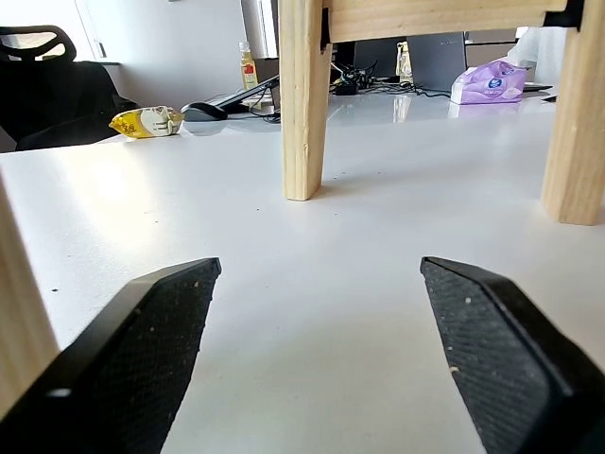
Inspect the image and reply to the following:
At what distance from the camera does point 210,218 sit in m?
0.222

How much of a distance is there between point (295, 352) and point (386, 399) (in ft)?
0.120

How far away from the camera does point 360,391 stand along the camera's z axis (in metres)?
0.098

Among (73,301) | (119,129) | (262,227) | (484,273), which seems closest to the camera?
(484,273)

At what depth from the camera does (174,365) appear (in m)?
0.073

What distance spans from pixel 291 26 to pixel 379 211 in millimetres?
139

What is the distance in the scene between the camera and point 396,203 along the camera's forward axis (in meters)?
0.227

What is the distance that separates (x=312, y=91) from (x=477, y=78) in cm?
56.3

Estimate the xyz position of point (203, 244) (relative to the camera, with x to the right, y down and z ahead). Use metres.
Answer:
(-0.071, 0.000, 0.190)

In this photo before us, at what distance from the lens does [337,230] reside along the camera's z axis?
0.196m

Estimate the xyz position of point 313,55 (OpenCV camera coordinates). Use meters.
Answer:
(0.001, -0.129, 0.195)

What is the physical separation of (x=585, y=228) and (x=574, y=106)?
7.5 centimetres

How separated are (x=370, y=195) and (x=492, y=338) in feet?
0.625

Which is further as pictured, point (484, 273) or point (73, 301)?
point (73, 301)

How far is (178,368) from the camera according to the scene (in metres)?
0.075

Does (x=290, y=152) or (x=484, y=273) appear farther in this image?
(x=290, y=152)

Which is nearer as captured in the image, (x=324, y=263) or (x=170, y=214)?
(x=324, y=263)

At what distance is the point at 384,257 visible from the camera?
0.539 ft

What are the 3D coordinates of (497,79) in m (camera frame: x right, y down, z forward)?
(0.378, -0.335, 0.582)

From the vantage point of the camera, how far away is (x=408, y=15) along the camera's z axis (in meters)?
0.183

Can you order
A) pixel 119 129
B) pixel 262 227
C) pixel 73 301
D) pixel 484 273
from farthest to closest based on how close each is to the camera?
1. pixel 119 129
2. pixel 262 227
3. pixel 73 301
4. pixel 484 273

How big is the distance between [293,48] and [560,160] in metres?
0.190

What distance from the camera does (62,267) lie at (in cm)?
17.6
